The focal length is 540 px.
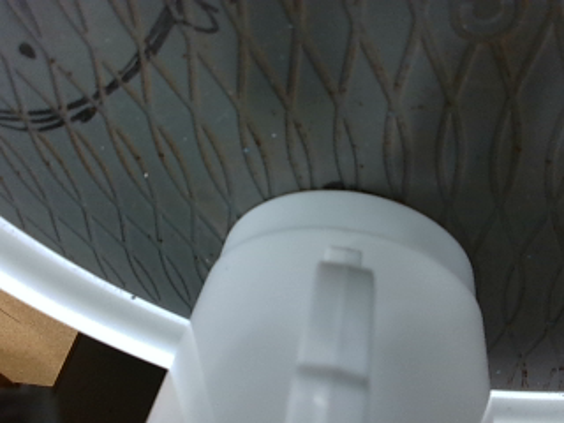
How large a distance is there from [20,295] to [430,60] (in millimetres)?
129

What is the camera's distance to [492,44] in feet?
0.287

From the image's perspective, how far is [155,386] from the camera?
1.525 feet

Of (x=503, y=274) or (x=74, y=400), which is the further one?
(x=74, y=400)

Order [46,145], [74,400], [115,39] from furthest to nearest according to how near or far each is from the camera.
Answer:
[74,400], [46,145], [115,39]

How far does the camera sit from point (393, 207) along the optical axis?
0.115 meters

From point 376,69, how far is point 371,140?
1.6 cm

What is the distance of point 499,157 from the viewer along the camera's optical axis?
0.103 metres

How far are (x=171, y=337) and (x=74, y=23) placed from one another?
10.1 cm

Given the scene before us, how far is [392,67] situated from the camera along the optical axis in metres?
0.094

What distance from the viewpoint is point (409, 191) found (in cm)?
11.4

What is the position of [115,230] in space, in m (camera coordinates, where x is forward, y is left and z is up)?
(0.143, 0.046, -0.005)

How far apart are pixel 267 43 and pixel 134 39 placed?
25mm

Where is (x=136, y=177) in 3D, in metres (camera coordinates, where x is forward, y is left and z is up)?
(0.127, 0.036, 0.008)

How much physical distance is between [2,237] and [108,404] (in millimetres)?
358

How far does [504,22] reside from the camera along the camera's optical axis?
3.33 inches

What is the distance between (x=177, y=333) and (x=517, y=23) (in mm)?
130

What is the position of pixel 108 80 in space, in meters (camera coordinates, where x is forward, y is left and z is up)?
(0.107, 0.036, 0.026)

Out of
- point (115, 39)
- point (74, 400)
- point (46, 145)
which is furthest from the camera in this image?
point (74, 400)

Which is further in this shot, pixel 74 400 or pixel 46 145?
pixel 74 400

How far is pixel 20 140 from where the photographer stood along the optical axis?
0.124 metres

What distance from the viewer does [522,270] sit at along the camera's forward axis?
0.125 metres

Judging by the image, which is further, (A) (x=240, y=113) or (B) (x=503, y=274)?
(B) (x=503, y=274)
